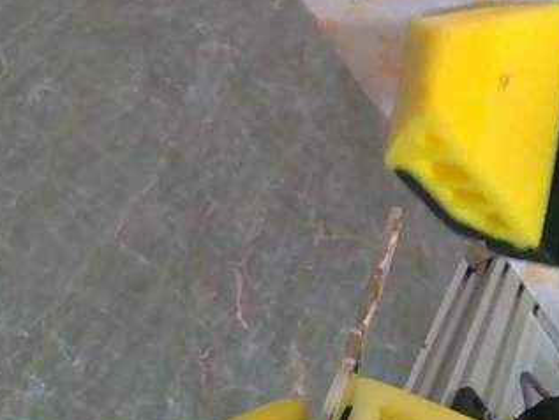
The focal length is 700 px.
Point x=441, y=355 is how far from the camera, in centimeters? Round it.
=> 62 centimeters
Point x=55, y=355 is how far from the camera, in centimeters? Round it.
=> 37 centimeters
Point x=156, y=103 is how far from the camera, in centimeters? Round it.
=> 50 centimeters
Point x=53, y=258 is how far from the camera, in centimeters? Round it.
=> 39 centimeters
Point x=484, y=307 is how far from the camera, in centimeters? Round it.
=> 70 centimeters
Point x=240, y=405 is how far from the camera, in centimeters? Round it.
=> 44 centimeters
